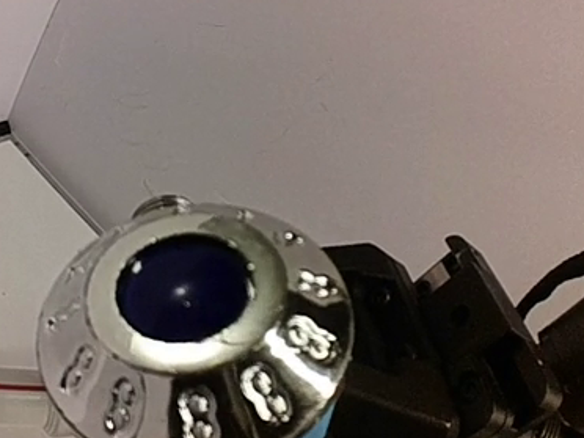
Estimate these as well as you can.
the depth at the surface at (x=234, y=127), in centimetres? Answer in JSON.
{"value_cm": 69.1}
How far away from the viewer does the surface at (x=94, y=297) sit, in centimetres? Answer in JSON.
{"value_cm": 6.1}
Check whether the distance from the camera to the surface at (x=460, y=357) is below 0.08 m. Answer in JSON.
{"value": false}
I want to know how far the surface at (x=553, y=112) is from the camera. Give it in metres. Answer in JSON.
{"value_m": 0.547}
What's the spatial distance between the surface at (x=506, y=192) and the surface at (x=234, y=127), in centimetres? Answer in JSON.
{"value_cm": 35.3}
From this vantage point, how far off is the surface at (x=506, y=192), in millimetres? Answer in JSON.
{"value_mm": 598}
